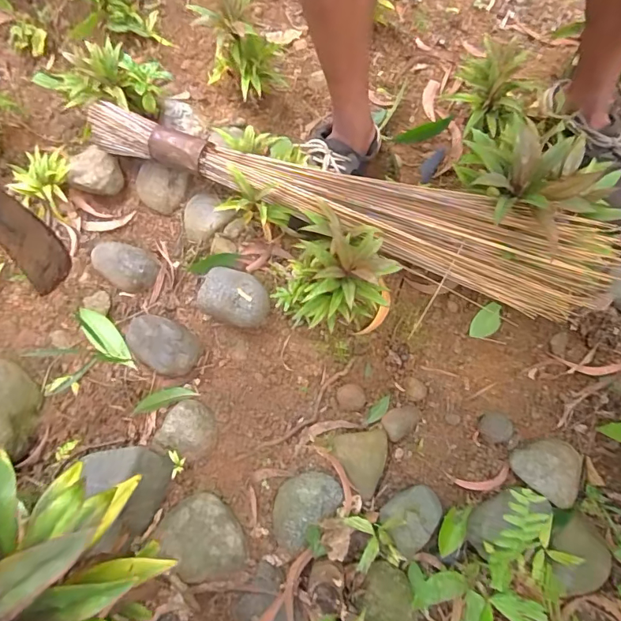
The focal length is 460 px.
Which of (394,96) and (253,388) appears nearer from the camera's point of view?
(253,388)

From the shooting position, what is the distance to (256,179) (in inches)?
24.80

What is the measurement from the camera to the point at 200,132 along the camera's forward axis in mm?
779

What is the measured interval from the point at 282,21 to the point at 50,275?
65.6cm

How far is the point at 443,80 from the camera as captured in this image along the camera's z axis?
78.7 centimetres

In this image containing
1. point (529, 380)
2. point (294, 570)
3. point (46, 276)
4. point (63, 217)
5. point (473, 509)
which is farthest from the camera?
point (63, 217)

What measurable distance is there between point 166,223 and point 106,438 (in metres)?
0.34

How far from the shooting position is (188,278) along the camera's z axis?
2.380 feet

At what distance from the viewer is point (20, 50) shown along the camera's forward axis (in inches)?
34.20

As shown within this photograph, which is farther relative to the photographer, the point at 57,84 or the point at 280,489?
the point at 57,84

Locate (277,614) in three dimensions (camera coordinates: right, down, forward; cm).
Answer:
(-3.7, 34.5, 52.4)

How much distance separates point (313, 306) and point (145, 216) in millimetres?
348

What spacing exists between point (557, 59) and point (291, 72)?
45.9 cm

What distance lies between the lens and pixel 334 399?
2.202 feet

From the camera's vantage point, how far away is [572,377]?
688mm

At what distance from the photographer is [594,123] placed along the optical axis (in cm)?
64.9

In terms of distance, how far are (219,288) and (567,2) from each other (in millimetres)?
823

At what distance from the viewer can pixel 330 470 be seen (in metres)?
0.63

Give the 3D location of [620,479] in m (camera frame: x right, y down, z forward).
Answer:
(0.449, 0.244, 0.643)

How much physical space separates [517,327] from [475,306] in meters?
0.07

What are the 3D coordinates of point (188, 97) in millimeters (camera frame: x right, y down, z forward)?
(-214, -377, 817)

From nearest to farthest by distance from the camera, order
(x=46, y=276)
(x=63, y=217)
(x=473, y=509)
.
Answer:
(x=46, y=276), (x=473, y=509), (x=63, y=217)

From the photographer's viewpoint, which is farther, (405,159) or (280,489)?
(405,159)
